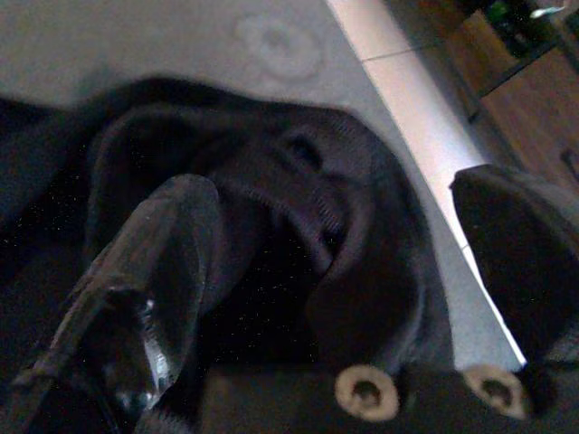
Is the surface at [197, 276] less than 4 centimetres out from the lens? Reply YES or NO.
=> NO
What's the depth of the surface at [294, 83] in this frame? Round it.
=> roughly 35 centimetres
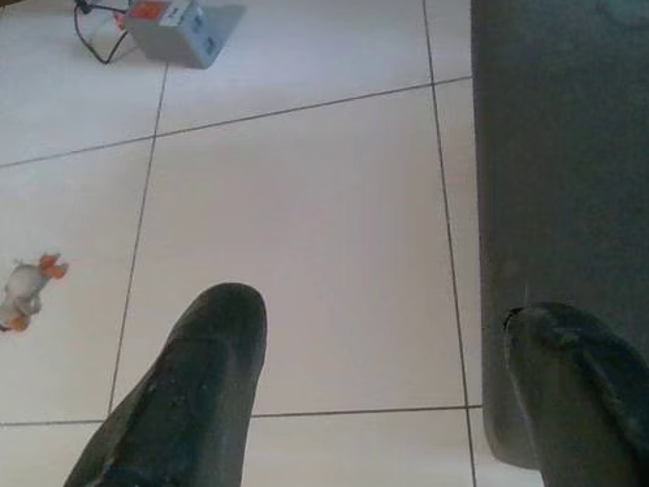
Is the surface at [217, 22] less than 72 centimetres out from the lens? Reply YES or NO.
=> NO
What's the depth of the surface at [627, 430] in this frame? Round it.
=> roughly 6 centimetres
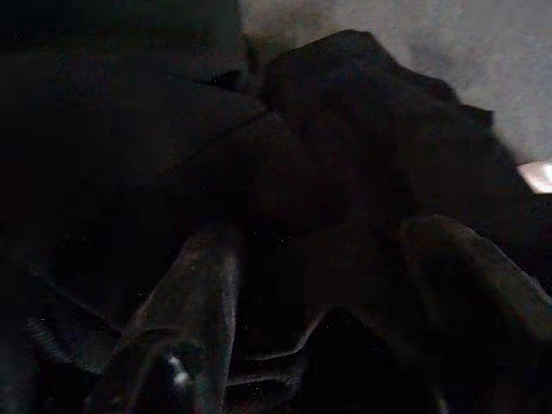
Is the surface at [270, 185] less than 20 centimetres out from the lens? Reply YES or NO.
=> YES
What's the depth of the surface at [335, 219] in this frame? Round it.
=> roughly 11 centimetres
